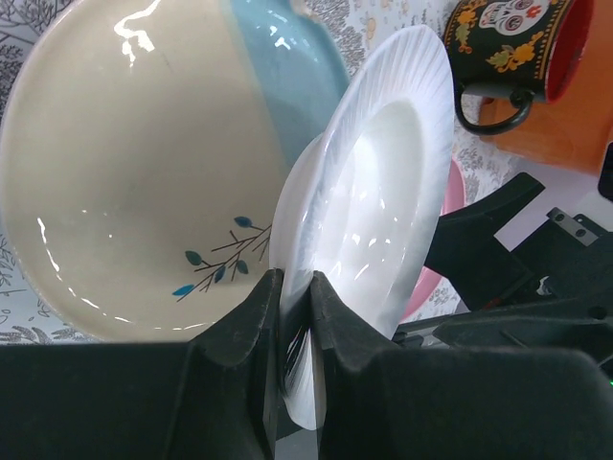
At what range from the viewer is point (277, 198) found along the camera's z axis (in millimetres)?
241

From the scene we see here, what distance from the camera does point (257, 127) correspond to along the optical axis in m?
0.21

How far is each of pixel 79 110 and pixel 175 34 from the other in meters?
0.05

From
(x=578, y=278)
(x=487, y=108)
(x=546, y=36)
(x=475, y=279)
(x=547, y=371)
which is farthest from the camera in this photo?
(x=487, y=108)

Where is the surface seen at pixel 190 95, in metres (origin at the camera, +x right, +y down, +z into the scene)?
(-0.051, -0.065, 0.177)

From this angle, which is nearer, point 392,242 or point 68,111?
point 68,111

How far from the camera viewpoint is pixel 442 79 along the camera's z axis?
176 mm

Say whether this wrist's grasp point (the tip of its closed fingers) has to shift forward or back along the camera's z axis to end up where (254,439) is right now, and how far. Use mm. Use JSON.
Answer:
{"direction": "back", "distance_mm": 80}

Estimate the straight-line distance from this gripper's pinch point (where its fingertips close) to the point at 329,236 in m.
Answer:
0.07

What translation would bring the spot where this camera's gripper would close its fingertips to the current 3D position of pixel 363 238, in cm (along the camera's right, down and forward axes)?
(4.1, -1.5, 7.9)

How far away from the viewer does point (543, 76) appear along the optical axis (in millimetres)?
349

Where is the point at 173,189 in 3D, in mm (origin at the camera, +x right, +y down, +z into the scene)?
(-63, -22, 188)

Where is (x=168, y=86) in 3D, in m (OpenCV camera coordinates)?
(-0.059, -0.066, 0.168)

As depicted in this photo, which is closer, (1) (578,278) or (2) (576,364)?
(2) (576,364)

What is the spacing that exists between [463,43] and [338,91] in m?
0.23

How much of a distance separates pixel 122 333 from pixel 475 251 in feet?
0.83

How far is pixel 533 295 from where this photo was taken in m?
0.26

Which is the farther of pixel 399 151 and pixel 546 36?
pixel 546 36

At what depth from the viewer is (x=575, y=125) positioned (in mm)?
441

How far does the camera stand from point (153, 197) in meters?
0.18

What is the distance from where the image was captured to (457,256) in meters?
0.29

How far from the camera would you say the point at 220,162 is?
0.663ft

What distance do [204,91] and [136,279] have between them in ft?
0.33

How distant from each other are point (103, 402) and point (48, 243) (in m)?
0.15

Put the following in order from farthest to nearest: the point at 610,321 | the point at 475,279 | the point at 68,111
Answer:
1. the point at 475,279
2. the point at 610,321
3. the point at 68,111

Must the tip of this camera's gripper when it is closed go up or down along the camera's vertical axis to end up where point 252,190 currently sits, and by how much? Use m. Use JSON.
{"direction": "up", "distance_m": 0.044}

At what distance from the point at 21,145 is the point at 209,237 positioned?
0.10 meters
